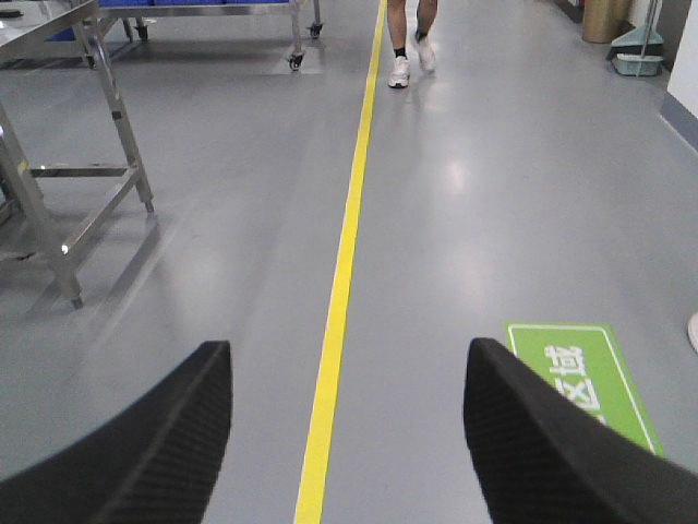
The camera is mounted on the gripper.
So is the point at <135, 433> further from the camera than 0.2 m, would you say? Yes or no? No.
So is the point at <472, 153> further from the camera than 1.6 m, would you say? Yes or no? Yes.
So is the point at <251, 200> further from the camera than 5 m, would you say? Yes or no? No.
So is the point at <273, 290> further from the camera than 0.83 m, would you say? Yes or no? Yes.
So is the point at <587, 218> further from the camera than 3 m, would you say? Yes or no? No.
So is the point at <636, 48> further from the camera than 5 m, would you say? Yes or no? No.
